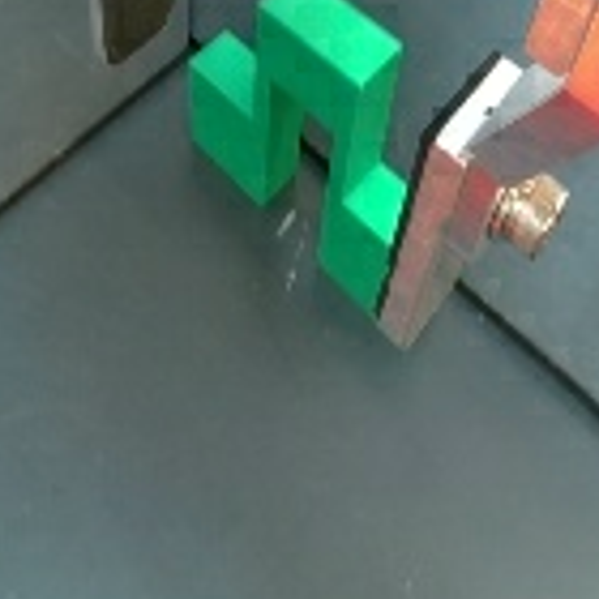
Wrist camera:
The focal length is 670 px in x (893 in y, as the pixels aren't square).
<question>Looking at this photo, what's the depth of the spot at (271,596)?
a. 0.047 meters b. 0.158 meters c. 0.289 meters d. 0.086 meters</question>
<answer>c</answer>
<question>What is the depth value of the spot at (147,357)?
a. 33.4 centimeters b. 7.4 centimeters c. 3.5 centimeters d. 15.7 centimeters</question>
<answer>a</answer>
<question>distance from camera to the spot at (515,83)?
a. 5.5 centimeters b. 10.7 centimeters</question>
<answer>b</answer>
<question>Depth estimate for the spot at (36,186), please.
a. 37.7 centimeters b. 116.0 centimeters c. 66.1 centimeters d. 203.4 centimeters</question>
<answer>a</answer>
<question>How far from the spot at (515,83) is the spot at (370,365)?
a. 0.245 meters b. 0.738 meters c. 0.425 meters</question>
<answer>a</answer>
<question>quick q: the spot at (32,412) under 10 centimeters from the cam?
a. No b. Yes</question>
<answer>a</answer>
